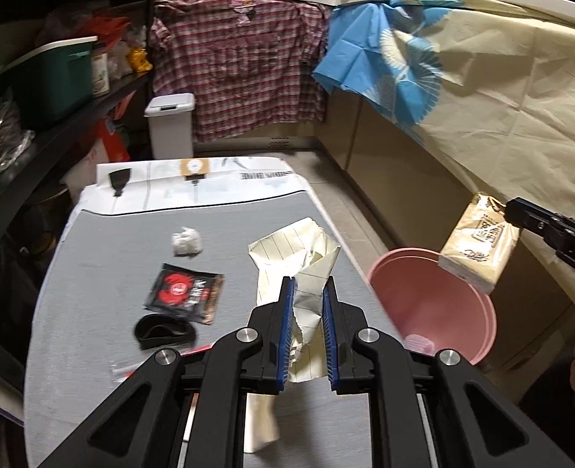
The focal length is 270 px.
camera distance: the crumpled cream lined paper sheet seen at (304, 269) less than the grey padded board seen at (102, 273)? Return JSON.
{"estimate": true}
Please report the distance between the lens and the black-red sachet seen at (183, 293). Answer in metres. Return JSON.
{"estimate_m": 0.306}
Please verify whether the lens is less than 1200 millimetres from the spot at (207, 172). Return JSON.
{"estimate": true}
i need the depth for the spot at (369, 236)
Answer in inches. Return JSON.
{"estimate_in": 36.2}
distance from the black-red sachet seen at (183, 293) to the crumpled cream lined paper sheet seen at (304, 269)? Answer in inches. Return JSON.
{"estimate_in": 9.1}
